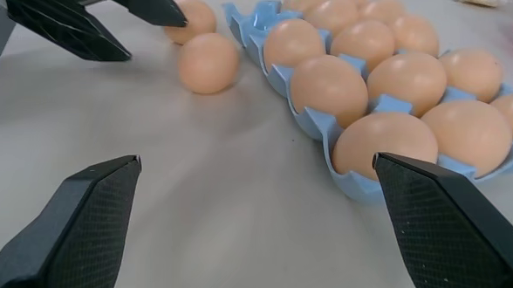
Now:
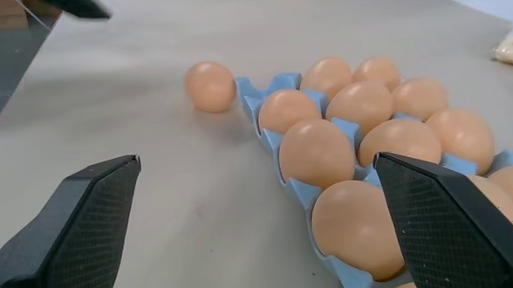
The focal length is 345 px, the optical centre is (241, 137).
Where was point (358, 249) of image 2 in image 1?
[327, 104]
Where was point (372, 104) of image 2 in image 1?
[341, 17]
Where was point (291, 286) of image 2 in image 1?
[276, 150]
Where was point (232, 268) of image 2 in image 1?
[228, 140]
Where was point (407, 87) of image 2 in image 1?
[372, 5]
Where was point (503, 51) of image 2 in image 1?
out of view
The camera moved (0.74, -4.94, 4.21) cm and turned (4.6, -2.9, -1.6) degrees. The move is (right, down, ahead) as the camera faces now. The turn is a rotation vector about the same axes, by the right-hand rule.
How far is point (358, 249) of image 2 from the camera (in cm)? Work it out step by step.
In image 1: (327, 104)
Lens distortion: small
With the camera's turn undone = (327, 104) rotated by (-4.6, 2.9, 1.6) degrees = (346, 134)
Disparity in y = 134 - 249 = -115 px
Pixels from centre = 134 - 137 = -3 px
Depth = (focal length * move down - pixels from centre * move ahead) / disparity = (345 * (-4.94) - (-3) * 4.21) / (-115) = (-1704.3 - (-12.63)) / (-115) = -1691.67 / (-115) = 14.7 cm
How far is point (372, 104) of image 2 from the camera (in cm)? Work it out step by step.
In image 1: (341, 17)
Lens distortion: small
With the camera's turn undone = (341, 17) rotated by (-4.6, 2.9, 1.6) degrees = (360, 49)
Disparity in y = 49 - 104 = -55 px
Pixels from centre = 49 - 137 = -88 px
Depth = (focal length * move down - pixels from centre * move ahead) / disparity = (345 * (-4.94) - (-88) * 4.21) / (-55) = (-1704.3 - (-370.48)) / (-55) = -1333.82 / (-55) = 24.3 cm
